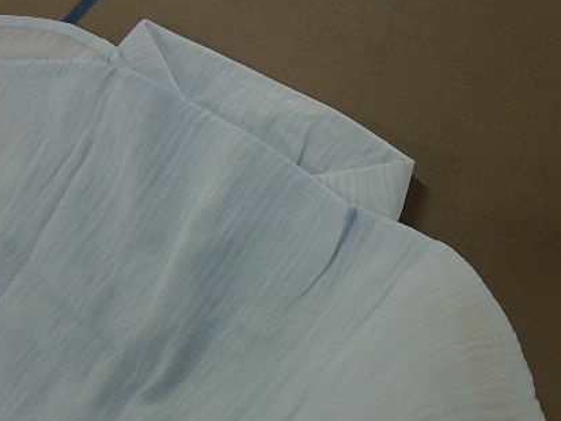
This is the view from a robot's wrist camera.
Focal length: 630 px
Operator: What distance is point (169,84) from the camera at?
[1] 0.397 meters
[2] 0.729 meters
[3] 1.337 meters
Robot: 1
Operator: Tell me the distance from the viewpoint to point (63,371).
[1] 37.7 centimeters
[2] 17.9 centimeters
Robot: 1
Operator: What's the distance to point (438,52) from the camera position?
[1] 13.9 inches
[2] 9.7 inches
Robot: 1
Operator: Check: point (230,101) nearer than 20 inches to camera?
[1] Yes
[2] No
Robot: 1
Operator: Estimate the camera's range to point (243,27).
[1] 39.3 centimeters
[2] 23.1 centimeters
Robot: 1
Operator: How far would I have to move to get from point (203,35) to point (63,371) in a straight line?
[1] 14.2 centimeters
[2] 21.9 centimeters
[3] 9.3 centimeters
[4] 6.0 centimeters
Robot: 2
